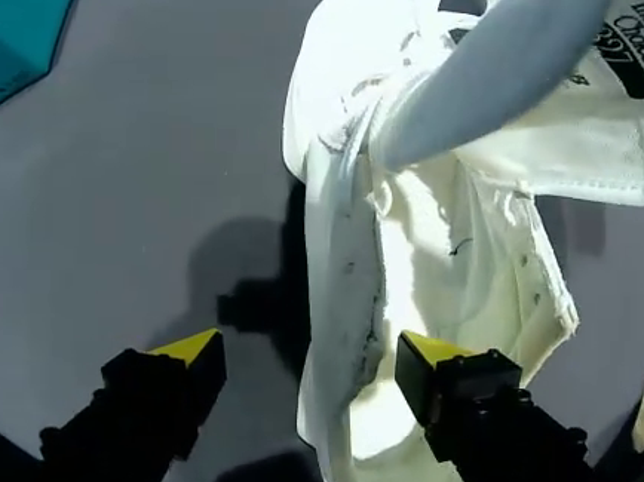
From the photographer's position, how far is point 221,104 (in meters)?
0.175

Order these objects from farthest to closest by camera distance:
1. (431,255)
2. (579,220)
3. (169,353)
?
(579,220)
(431,255)
(169,353)

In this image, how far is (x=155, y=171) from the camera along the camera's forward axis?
0.570 feet

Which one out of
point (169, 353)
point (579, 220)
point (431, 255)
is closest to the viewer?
point (169, 353)

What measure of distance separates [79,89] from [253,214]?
18.2 centimetres

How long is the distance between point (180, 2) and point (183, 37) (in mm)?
42

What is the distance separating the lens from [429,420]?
0.084 m

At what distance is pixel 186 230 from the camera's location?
17.5cm

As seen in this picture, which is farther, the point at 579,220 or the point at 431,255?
the point at 579,220

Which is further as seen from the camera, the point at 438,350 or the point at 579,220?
the point at 579,220

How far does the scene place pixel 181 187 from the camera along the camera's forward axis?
0.573 ft

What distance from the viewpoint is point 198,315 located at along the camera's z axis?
175 millimetres

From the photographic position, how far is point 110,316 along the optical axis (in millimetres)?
172

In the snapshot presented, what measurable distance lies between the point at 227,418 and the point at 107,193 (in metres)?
0.168

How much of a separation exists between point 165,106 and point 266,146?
0.077 metres

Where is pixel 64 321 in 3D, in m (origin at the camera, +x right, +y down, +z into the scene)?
(-0.192, 0.064, 0.170)

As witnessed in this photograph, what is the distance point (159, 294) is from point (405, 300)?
14.5 centimetres

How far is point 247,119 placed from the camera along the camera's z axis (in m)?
0.176

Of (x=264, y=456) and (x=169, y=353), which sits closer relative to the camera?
(x=169, y=353)

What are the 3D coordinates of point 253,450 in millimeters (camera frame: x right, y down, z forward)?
(-47, 144, 176)

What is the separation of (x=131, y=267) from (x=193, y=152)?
84mm

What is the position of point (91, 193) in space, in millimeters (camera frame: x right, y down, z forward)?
(-159, -30, 172)

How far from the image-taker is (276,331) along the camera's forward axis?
177 millimetres
